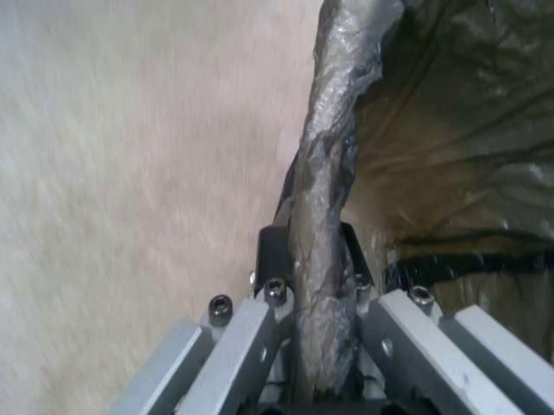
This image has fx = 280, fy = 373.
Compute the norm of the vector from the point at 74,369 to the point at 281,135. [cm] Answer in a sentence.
The segment joining the point at 74,369 and the point at 281,135 has a length of 34.4 cm.
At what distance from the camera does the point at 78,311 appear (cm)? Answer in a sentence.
The point at 78,311 sits 28.6 cm from the camera.
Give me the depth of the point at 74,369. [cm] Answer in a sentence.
Relative to the camera, the point at 74,369 sits at a depth of 26.8 cm.
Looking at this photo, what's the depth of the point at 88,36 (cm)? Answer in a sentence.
From where the picture was taken, the point at 88,36 is about 40.9 cm away.
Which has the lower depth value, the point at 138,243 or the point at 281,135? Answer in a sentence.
Between the point at 138,243 and the point at 281,135, the lens is nearest to the point at 138,243.
